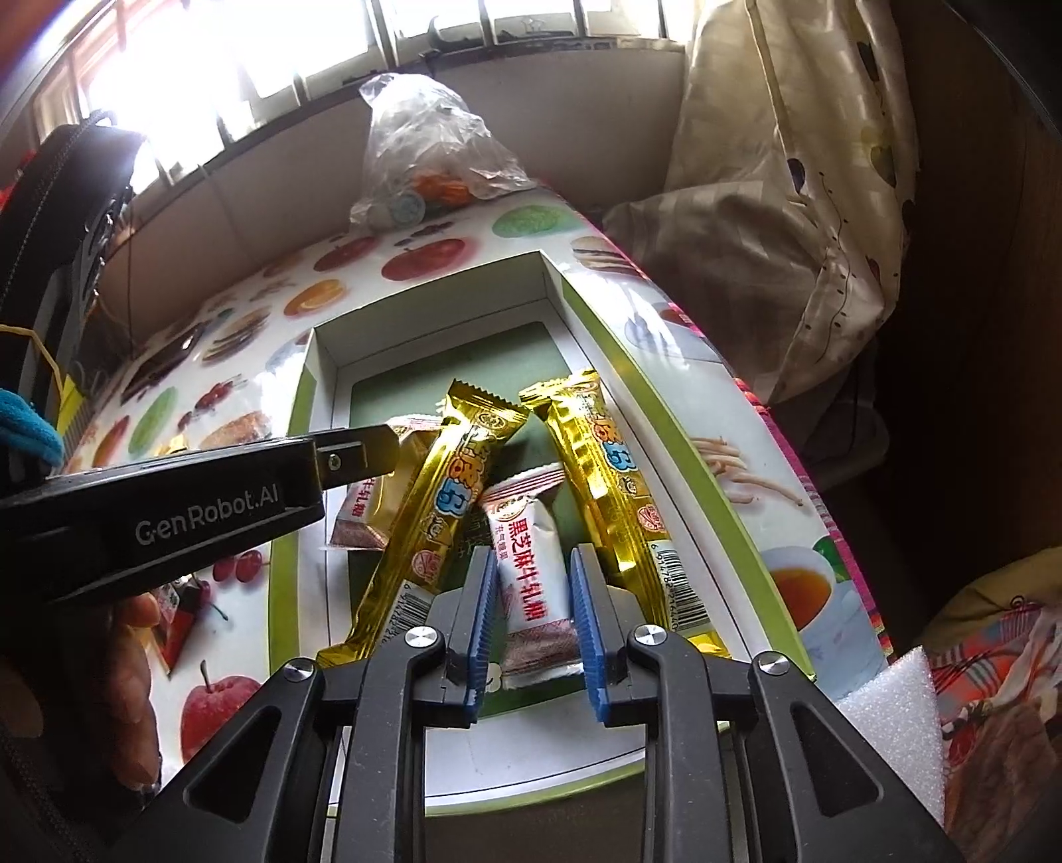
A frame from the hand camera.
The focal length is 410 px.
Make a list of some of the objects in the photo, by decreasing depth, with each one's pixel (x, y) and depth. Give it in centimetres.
1. clear plastic bag: [427, 155]; 34.9 cm
2. gold snack packet: [476, 423]; 16.1 cm
3. gold snack packet: [623, 520]; 11.9 cm

